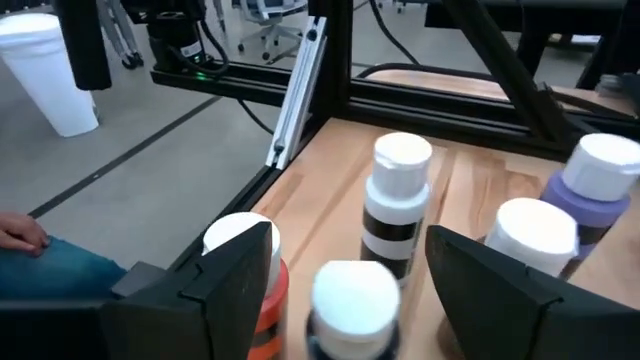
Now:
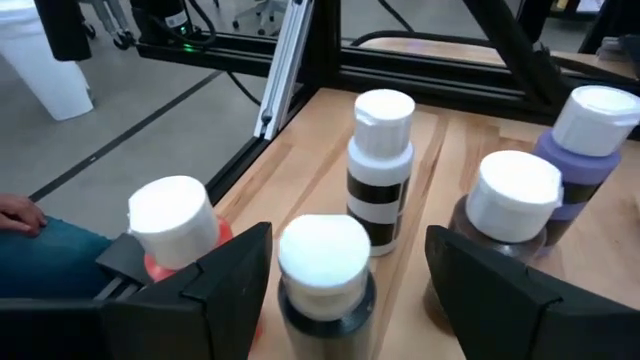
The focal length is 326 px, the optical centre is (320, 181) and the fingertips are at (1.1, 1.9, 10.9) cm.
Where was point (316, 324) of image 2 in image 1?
out of view
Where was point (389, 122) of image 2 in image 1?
[408, 166]
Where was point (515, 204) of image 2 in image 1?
[534, 253]
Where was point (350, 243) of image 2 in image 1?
[382, 289]
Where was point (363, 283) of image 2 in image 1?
[391, 332]
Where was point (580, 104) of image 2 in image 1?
[589, 153]
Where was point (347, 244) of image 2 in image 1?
[378, 291]
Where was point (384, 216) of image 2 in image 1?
[399, 252]
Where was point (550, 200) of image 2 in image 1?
[567, 251]
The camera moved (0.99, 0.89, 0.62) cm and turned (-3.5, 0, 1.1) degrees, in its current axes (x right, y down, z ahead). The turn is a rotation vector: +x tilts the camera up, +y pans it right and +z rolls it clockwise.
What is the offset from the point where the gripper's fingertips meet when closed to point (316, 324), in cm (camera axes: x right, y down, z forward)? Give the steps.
Match in image 1: out of view, so can't triangulate
Depth by eye ≈ 9.8 cm
Right of the camera = (x - centre x) · depth / focal length = (316 - 320) · 9.8 / 326 = -0.1 cm
Down from the camera = (y - centre y) · depth / focal length = (324 - 181) · 9.8 / 326 = 4.3 cm
Offset = (right, down, depth) - fingertips = (-0.1, 4.3, 9.8) - (1.1, 1.9, 10.9) = (-1.2, 2.4, -1.1) cm
Between the fingers? no
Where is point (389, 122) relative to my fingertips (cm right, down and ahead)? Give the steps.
Match in image 1: (408, 166)
Lens distortion: small
Without the rotation = (408, 166) rotated by (3.5, 0, -1.1) degrees = (408, 144)
Parallax in y = 144 - 122 = 22 px
Pixels from centre = 144 - 181 = -37 px
Depth = (focal length · move down - pixels from centre · move ahead) / parallax = (326 · 0.89 - (-37) · 0.62) / 22 = (290.14 - (-22.94)) / 22 = 313.08 / 22 = 14.2 cm
Right of the camera = (x - centre x) · depth / focal length = (389 - 320) · 14.2 / 326 = 3.0 cm
Down from the camera = (y - centre y) · depth / focal length = (122 - 181) · 14.2 / 326 = -2.6 cm
Offset = (right, down, depth) - fingertips = (3.0, -2.6, 14.2) - (1.1, 1.9, 10.9) = (1.9, -4.5, 3.3) cm
Between the fingers? no
